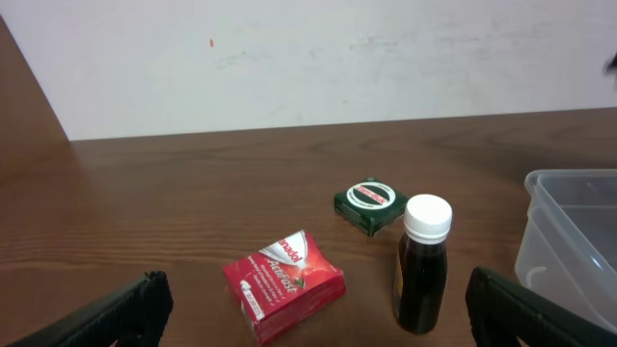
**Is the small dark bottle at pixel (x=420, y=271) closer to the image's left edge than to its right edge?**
no

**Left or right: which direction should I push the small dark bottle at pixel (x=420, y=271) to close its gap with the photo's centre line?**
left

